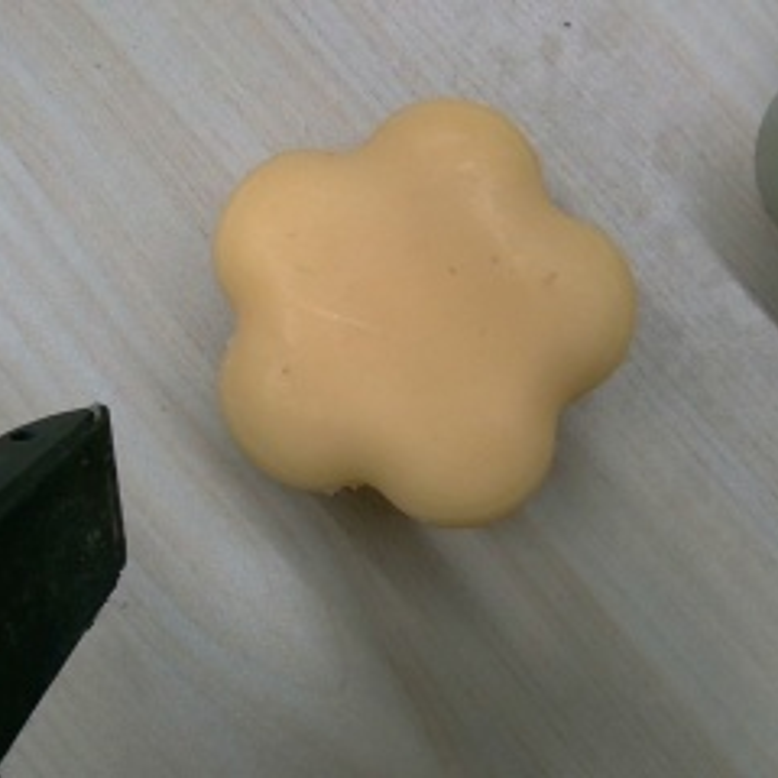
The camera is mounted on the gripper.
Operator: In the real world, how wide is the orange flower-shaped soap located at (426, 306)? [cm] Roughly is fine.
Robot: Probably around 6 cm.
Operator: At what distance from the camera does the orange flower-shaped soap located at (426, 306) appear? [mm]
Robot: The depth is 98 mm.
